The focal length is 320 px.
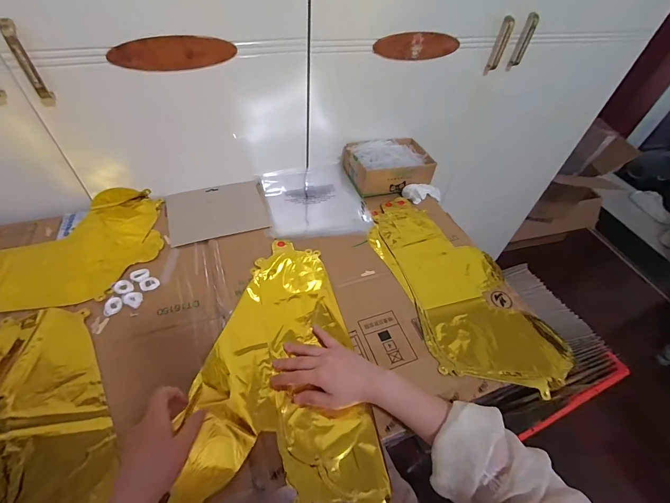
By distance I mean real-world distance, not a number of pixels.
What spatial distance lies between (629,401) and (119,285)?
219.4 cm

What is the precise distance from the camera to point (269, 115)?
2.279 feet

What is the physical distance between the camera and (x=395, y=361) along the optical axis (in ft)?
1.657

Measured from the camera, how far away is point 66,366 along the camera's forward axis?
1.483 feet

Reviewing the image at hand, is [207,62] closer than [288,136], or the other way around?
[207,62]

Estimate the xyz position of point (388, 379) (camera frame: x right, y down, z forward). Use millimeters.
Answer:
(72, 172, 436)

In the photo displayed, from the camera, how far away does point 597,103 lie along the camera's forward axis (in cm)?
101.2

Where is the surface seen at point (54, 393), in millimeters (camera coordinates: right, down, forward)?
(-370, 187, 427)

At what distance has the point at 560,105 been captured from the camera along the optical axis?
3.543 ft

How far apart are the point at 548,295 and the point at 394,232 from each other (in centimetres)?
58.5

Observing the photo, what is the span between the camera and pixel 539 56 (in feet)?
3.388

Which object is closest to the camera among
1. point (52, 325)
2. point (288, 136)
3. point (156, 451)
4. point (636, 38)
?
point (156, 451)

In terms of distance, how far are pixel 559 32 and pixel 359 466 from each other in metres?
1.230

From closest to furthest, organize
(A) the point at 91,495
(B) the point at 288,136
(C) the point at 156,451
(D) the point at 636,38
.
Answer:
(C) the point at 156,451 < (A) the point at 91,495 < (B) the point at 288,136 < (D) the point at 636,38

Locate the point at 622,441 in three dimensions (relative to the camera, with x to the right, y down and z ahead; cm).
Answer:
(121.3, 80.2, 136.7)

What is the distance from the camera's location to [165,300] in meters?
0.537

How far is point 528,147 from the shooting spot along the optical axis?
1.274 metres

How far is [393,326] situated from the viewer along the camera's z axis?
541 mm

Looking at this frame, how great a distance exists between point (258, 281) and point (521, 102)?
1188mm

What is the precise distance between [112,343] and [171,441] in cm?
22.0

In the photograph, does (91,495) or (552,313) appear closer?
(91,495)

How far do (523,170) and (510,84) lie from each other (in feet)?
1.144

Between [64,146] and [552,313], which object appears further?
[552,313]
